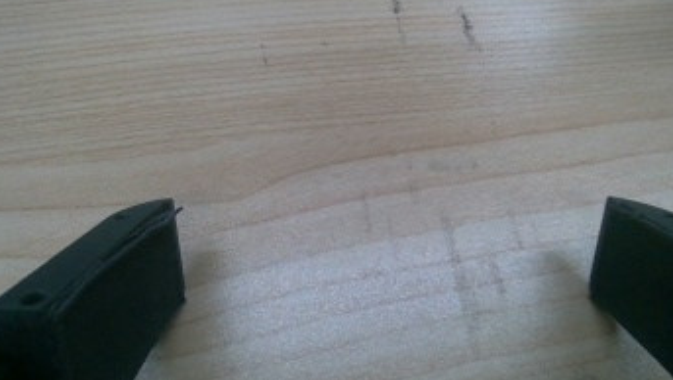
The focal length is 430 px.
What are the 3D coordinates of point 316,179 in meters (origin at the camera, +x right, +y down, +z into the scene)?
(-0.005, -0.003, 0.118)

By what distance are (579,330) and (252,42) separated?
0.12 metres

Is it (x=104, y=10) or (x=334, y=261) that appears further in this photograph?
(x=104, y=10)

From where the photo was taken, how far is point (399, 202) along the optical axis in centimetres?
11.4

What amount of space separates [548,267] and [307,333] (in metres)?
0.06

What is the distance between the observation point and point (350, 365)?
9.7 centimetres

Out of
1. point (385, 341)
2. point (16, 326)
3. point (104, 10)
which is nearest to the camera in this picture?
point (16, 326)

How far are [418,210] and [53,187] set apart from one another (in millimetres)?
100

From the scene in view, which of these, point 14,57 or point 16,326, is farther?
point 14,57

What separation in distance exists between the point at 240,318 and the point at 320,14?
0.329 feet

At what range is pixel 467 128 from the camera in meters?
0.12

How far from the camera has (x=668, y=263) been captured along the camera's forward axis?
6.5 cm

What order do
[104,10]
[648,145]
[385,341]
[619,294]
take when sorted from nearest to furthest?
[619,294] → [385,341] → [648,145] → [104,10]

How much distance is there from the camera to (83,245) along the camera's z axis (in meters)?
0.07

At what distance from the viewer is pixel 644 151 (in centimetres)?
12.0

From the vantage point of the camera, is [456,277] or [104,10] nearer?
[456,277]

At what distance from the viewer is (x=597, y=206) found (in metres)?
0.11

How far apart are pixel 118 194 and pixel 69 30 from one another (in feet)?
0.22

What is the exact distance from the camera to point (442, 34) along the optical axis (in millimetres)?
139

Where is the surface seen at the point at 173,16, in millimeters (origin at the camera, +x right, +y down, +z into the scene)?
(-55, -58, 143)

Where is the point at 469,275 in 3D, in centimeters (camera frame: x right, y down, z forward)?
(3.3, 2.1, 10.6)

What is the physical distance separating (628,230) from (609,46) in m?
0.09

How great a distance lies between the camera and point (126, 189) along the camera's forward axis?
11.7cm
